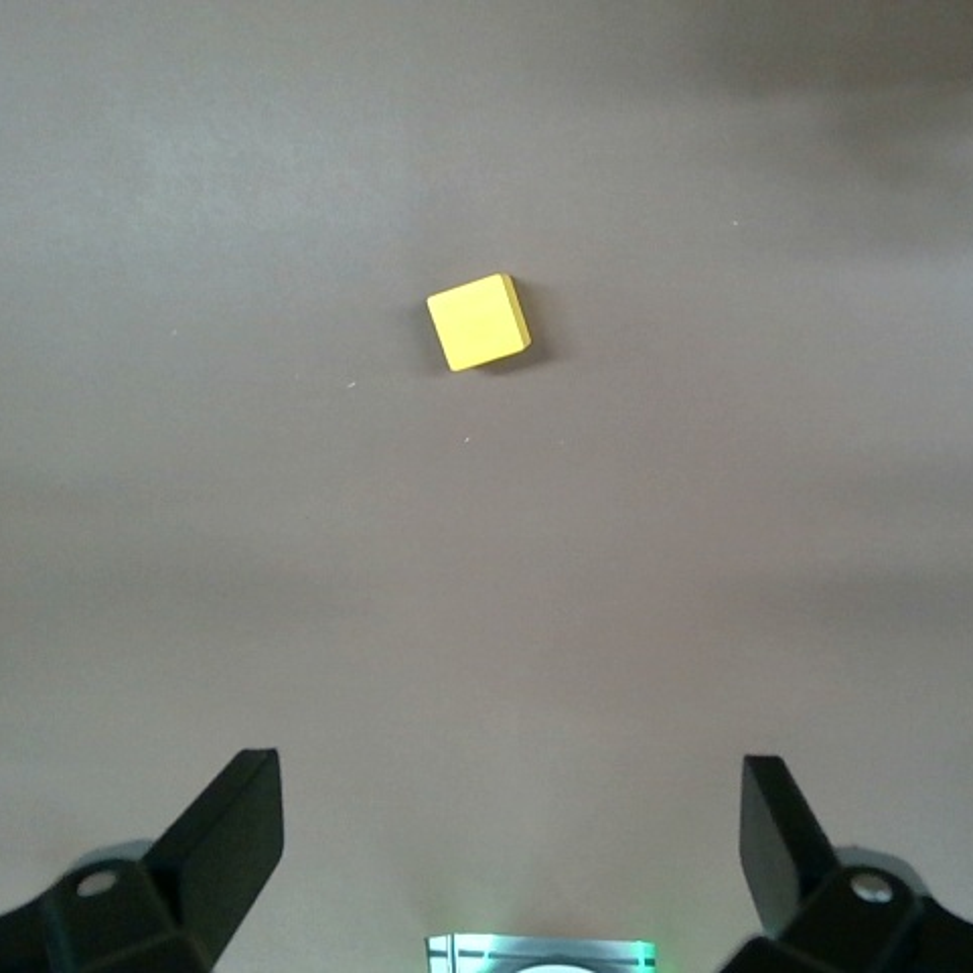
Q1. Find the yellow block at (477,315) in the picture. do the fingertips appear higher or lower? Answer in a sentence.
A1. In the picture, the fingertips appear lower than the yellow block at (477,315).

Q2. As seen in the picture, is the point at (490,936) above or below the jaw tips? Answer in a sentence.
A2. In the picture, the point at (490,936) is below the jaw tips.

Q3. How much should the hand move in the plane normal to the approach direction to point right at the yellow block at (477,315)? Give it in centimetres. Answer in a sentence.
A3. Aligning the claw with the yellow block at (477,315) in the gripper's own frame takes 4.5 centimetres left and 13.0 centimetres up.

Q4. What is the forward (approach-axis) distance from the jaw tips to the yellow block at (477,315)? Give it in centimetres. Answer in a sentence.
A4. Moving straight along its axis, the tool tip reaches the level of the yellow block at (477,315) after 34.7 centimetres.

